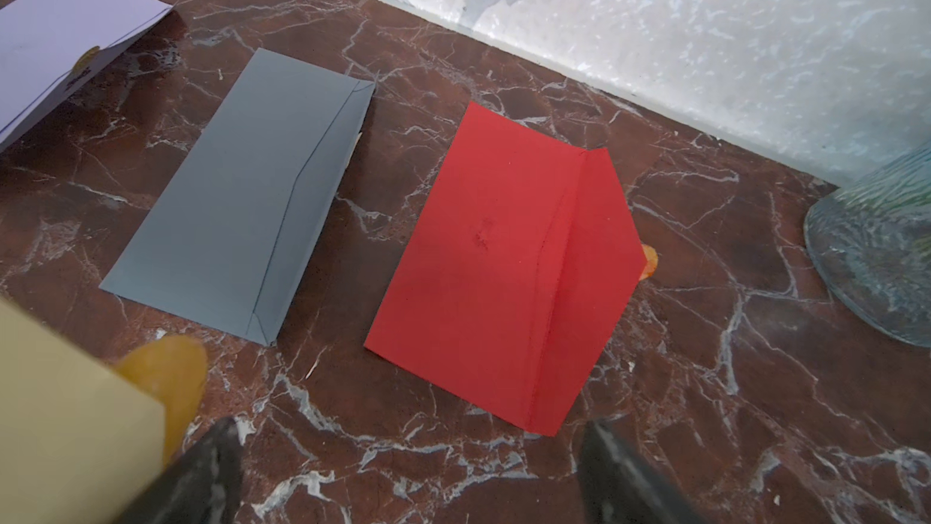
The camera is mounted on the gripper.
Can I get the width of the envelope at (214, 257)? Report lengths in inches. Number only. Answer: 4
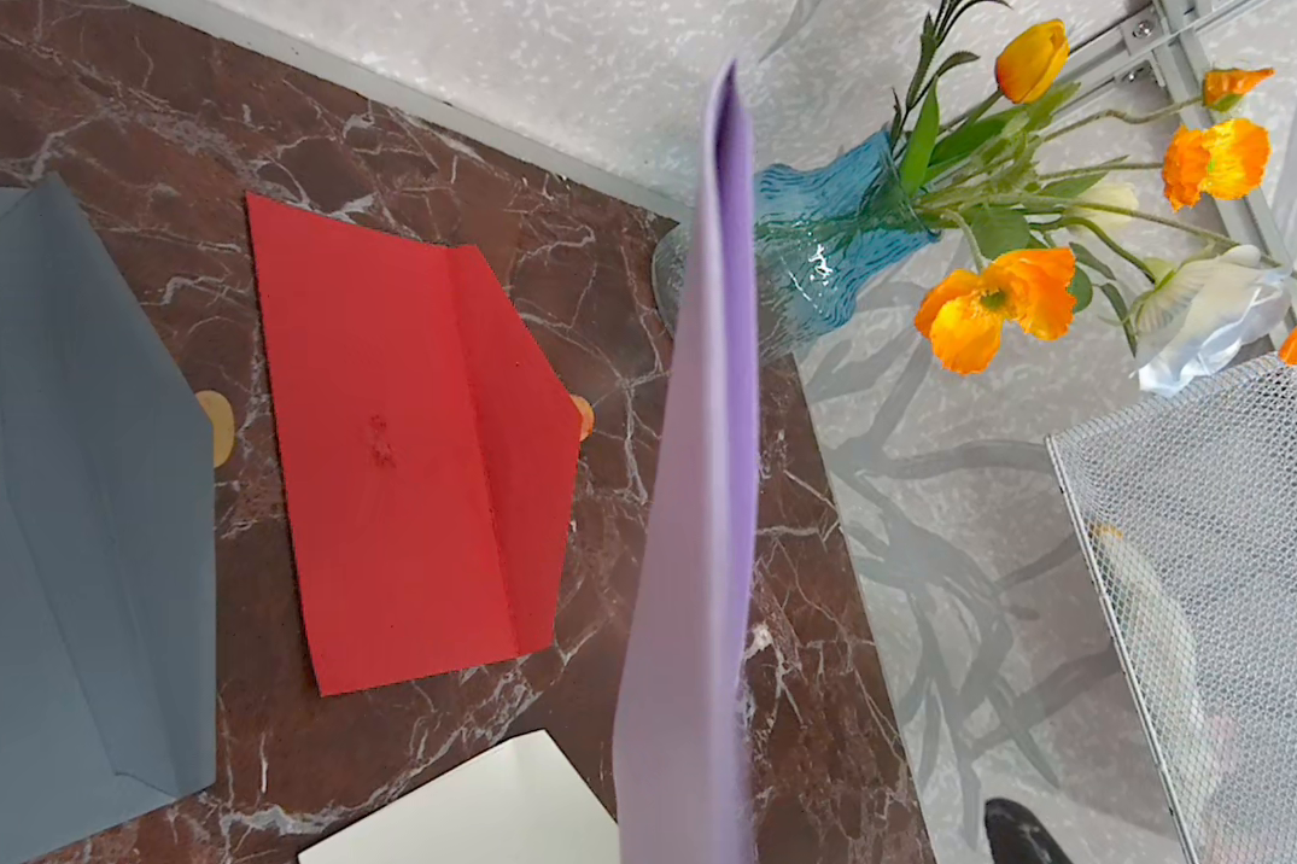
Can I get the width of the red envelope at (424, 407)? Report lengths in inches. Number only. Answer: 6
